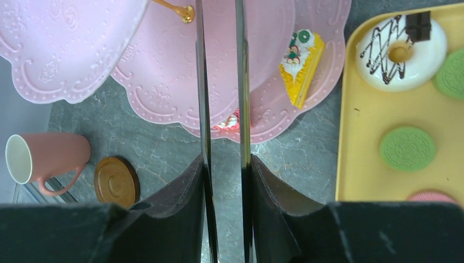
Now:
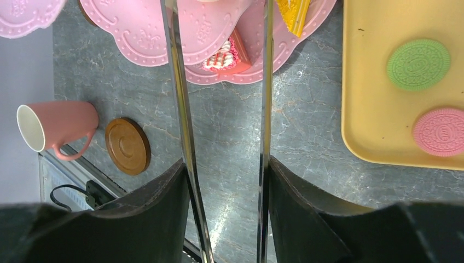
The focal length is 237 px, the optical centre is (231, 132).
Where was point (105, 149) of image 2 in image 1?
[92, 185]
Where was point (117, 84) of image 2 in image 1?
[116, 122]
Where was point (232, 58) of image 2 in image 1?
[236, 121]
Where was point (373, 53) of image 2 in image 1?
[367, 132]
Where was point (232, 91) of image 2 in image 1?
[231, 147]
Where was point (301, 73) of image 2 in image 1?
[299, 139]
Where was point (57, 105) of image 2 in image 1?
[51, 137]
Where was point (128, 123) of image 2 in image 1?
[121, 163]
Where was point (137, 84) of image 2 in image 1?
[136, 125]
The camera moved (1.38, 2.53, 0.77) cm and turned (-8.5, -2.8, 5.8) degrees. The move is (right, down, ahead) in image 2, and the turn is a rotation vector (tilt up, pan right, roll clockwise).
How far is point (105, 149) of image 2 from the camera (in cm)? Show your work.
In image 1: (92, 185)
Lens distortion: small
Corrected for the turn = (92, 185) rotated by (8.5, 2.8, -5.8) degrees = (114, 161)
Parallax in y = 161 − 149 = 12 px
Pixels from centre = 161 − 132 = 29 px
Depth = (focal length × move down − pixels from centre × move ahead) ÷ parallax = (237 × 2.53 − 29 × 0.77) ÷ 12 = (599.61 − 22.33) ÷ 12 = 577.28 ÷ 12 = 48.1 cm
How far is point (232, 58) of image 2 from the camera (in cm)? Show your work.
In image 1: (236, 121)
Lens distortion: small
Corrected for the turn = (236, 121) rotated by (8.5, 2.8, -5.8) degrees = (245, 84)
Parallax in y = 84 − 58 = 26 px
Pixels from centre = 84 − 132 = -48 px
Depth = (focal length × move down − pixels from centre × move ahead) ÷ parallax = (237 × 2.53 − (-48) × 0.77) ÷ 26 = (599.61 − (-36.96)) ÷ 26 = 636.57 ÷ 26 = 24.5 cm
